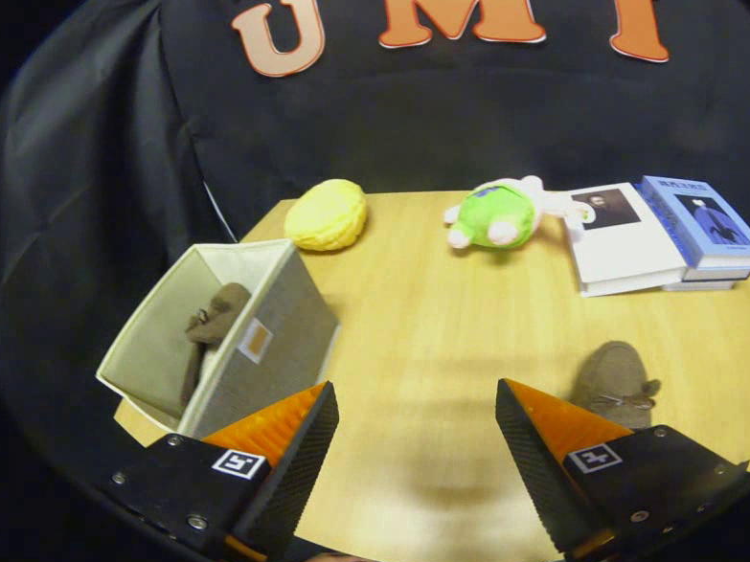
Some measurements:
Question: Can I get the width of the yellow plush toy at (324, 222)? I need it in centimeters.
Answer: 14.4 centimeters

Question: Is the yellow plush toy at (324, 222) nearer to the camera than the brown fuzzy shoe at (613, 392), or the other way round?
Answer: the brown fuzzy shoe

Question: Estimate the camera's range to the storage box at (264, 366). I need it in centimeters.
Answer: 25.5 centimeters

